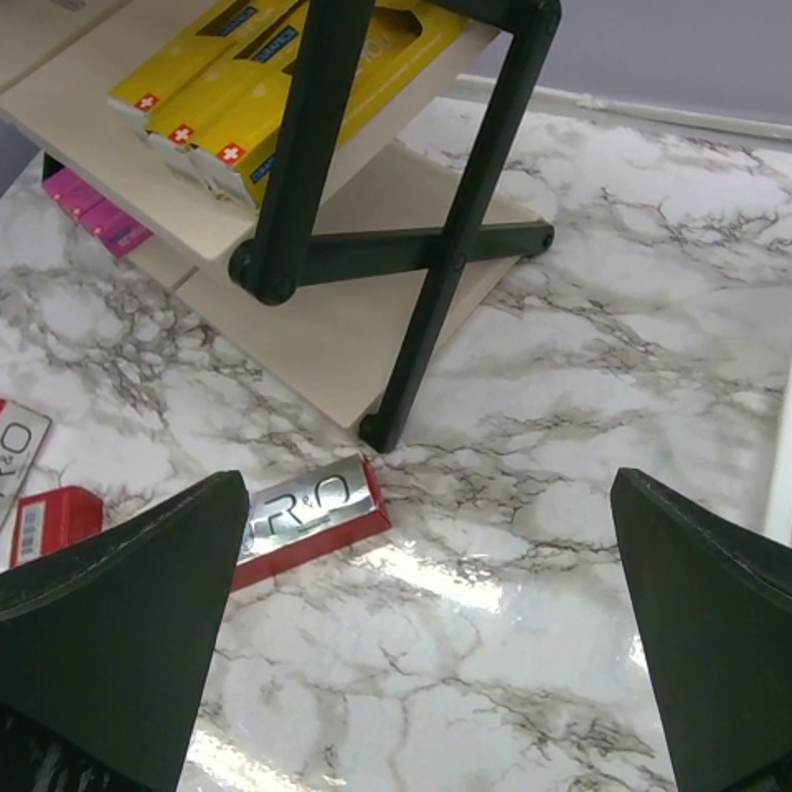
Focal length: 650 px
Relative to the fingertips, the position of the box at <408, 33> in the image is higher.
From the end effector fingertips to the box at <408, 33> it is 279 mm.
